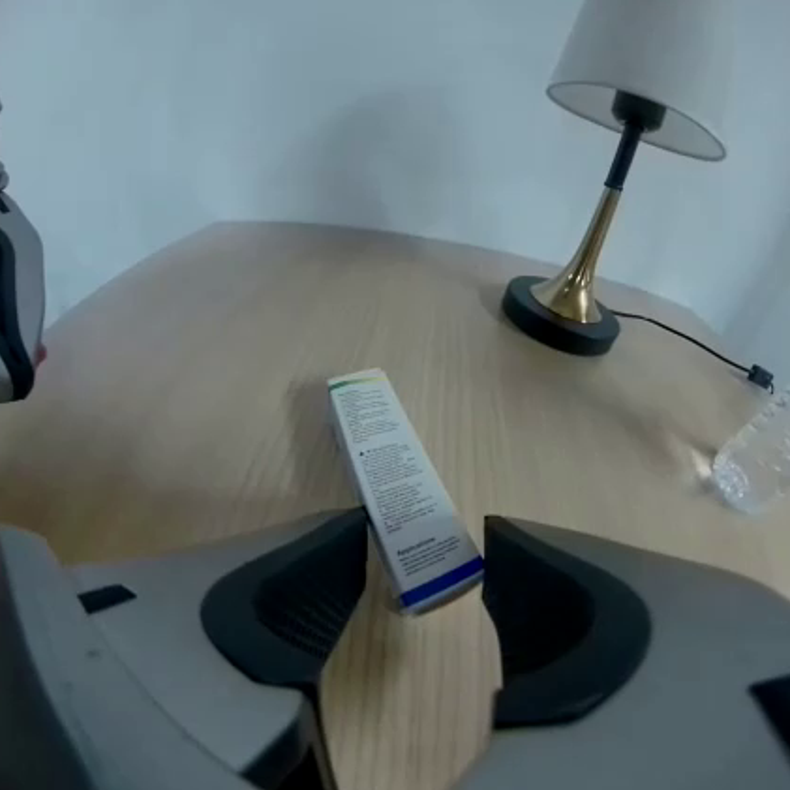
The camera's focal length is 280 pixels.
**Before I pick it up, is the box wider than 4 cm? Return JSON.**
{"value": false}

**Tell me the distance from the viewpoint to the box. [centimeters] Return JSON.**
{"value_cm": 9.2}

